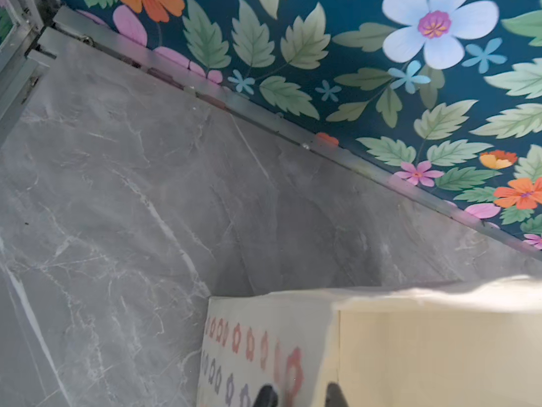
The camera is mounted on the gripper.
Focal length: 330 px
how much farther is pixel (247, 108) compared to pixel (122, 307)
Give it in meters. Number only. 0.104
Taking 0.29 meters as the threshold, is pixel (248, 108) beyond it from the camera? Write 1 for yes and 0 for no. 1
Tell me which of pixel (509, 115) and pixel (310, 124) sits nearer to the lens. pixel (509, 115)
